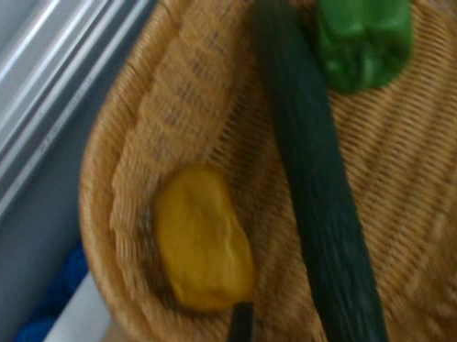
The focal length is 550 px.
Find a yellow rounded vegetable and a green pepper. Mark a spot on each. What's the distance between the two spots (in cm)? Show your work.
Yellow rounded vegetable: pixel (203, 243), depth ≈ 32.1 cm
Green pepper: pixel (364, 45), depth ≈ 36.0 cm
Difference across the image ≈ 16.1 cm
Depth difference = 36.0 - 32.1 = 3.9 cm
Total distance = √(difference across the image² + depth difference²) = √(16.1² + 3.9²) = 16.6 cm
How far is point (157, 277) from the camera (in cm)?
33.3
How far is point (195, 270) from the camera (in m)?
0.319
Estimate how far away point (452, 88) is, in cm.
38.7
